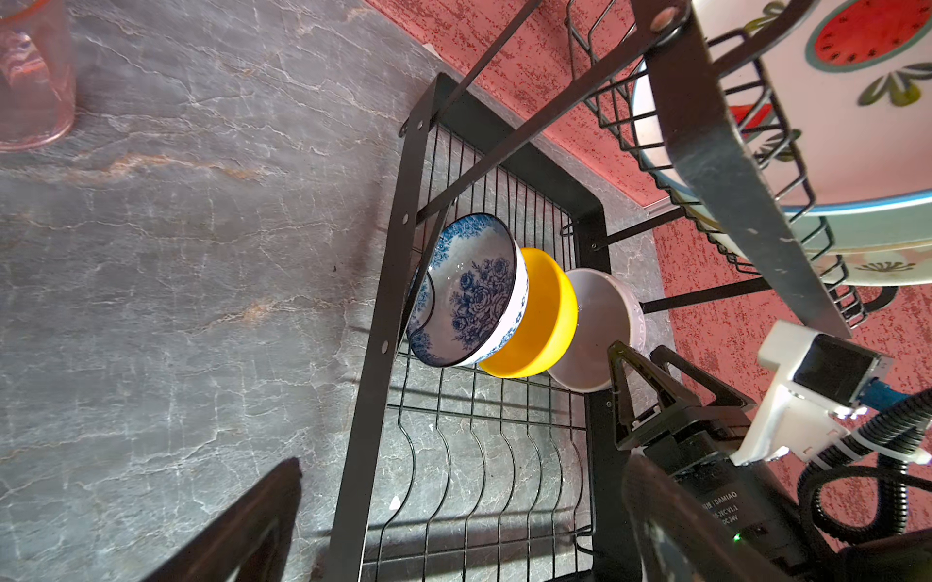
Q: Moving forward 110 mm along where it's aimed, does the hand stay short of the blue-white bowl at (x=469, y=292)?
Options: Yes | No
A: Yes
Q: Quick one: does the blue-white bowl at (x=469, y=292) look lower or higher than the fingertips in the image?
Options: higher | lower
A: higher
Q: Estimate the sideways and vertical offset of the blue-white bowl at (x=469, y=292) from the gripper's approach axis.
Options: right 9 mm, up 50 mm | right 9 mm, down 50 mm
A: right 9 mm, down 50 mm
